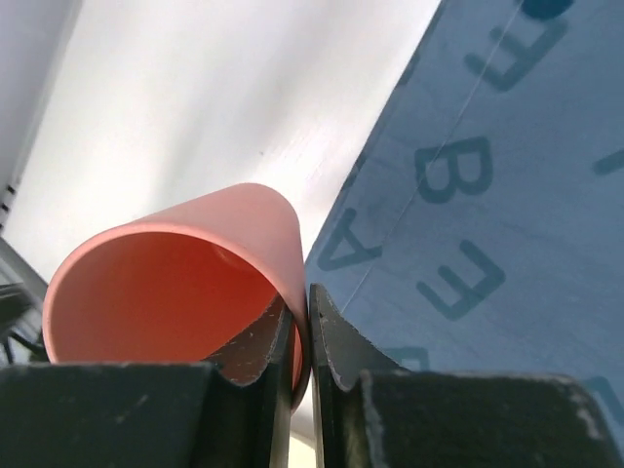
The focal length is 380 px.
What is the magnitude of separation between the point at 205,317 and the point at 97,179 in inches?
12.56

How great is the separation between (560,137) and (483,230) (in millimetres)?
81

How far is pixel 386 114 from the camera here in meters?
0.301

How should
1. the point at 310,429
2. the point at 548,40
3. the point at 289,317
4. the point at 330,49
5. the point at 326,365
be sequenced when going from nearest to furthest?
the point at 326,365
the point at 289,317
the point at 548,40
the point at 330,49
the point at 310,429

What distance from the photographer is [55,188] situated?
0.449 meters

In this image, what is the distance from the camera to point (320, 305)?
0.117 m

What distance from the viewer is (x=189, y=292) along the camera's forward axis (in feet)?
0.622

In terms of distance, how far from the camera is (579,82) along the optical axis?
253 mm

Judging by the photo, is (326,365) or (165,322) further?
(165,322)

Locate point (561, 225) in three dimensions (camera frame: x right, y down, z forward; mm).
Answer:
(176, -8, 268)

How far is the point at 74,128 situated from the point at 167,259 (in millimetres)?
342

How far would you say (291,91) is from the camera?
0.328 meters

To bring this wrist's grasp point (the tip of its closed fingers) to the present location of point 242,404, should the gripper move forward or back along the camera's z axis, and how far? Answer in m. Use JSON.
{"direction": "back", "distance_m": 0.108}

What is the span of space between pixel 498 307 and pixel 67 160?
471mm

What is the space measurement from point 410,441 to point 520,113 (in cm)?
29.4

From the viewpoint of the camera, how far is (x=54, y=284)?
0.116m

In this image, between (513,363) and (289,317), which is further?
(513,363)

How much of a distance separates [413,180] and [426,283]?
0.083 meters

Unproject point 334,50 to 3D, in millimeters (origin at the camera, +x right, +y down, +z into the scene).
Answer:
(19, -153, 310)

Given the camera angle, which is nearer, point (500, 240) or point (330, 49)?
point (500, 240)

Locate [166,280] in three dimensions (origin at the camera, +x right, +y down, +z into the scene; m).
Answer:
(-0.068, 0.020, 0.178)

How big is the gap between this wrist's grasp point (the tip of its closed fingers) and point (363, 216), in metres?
0.180

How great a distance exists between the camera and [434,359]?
314 mm

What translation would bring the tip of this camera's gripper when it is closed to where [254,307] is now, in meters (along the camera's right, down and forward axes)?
(-0.027, 0.017, 0.055)

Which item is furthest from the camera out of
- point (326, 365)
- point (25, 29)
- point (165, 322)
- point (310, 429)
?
point (25, 29)

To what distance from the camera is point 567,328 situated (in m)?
0.275

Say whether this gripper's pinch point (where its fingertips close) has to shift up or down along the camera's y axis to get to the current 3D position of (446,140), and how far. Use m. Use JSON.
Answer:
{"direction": "up", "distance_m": 0.093}
